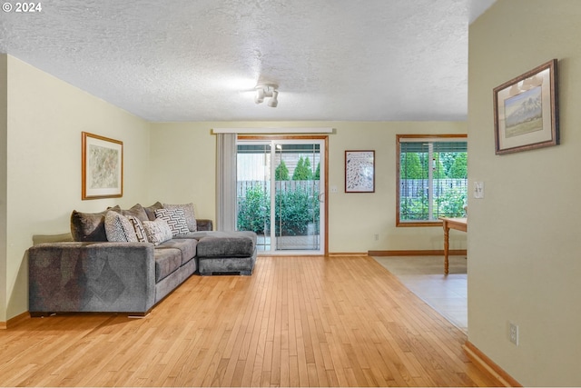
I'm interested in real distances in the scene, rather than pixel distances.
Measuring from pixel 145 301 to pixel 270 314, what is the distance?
3.88 ft

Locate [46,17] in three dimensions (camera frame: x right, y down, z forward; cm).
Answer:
(-168, -121, 222)

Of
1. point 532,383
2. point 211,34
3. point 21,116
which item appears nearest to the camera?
point 532,383

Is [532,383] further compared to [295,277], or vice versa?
[295,277]

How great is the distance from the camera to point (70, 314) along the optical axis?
308cm

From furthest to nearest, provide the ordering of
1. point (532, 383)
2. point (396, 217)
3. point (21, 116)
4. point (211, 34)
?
1. point (396, 217)
2. point (21, 116)
3. point (211, 34)
4. point (532, 383)

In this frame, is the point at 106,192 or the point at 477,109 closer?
the point at 477,109

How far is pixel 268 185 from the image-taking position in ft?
19.0

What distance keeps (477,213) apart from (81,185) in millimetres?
4143

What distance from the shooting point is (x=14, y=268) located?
9.35 feet

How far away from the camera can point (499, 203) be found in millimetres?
2004

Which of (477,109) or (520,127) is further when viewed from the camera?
(477,109)

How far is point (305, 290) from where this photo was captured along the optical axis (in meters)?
3.80

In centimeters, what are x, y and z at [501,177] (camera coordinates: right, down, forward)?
(130, -10, 199)

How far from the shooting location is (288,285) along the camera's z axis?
13.0ft

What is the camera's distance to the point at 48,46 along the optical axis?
2.66 metres

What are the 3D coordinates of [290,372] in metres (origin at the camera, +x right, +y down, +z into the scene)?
(0.00, 1.15, 2.08)

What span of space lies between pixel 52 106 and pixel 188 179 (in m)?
2.57

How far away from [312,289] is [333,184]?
7.77 feet

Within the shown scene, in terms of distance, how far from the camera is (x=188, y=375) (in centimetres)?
204

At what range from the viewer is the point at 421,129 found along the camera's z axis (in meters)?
5.79

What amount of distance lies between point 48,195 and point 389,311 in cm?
362

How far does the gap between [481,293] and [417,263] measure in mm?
3131
